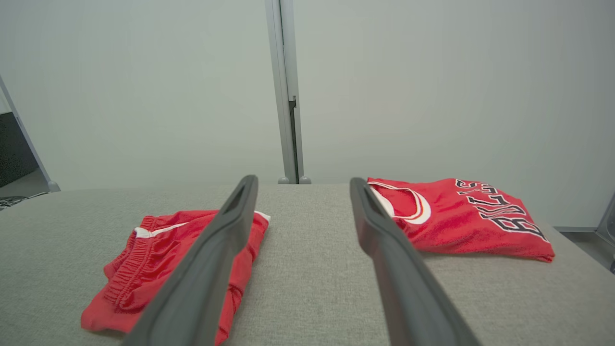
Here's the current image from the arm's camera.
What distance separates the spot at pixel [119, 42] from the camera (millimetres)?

Estimated at 674 millimeters.

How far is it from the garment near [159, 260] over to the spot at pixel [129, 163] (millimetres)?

Around 787 millimeters.

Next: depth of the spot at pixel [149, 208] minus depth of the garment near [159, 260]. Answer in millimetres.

175 millimeters, approximately.

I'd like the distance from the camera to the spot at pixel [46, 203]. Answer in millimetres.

Depth: 488 millimeters.

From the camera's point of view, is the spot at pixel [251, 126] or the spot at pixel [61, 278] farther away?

The spot at pixel [251, 126] is the more distant one.

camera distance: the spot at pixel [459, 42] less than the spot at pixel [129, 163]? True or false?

true

